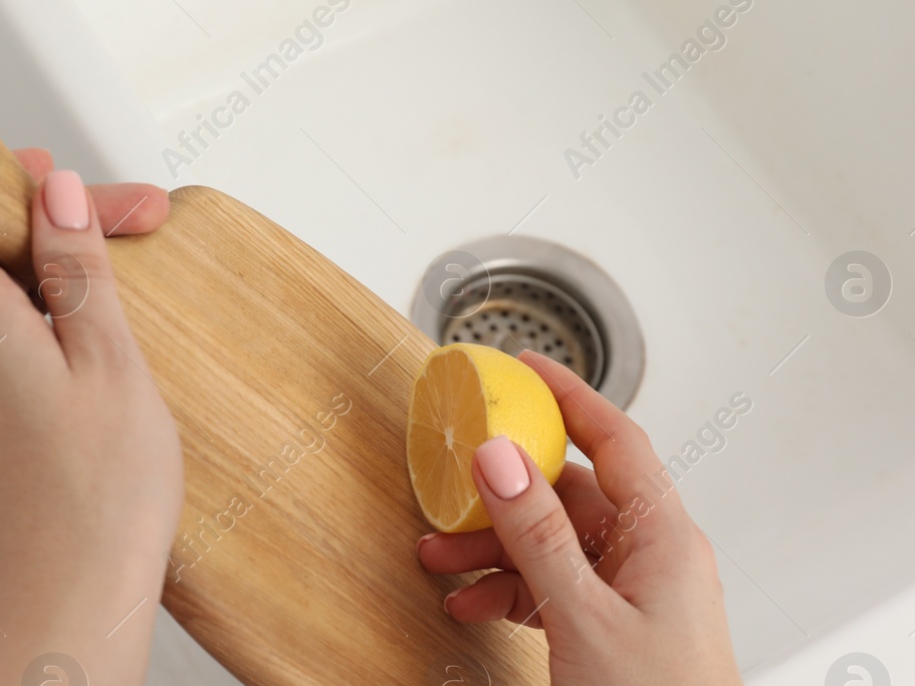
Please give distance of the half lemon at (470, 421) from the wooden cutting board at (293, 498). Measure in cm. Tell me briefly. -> 6.6 centimeters
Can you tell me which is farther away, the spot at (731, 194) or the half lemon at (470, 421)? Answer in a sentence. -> The spot at (731, 194), it's more distant.
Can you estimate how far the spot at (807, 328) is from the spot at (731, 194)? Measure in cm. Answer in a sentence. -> That's roughly 7.2 centimeters.
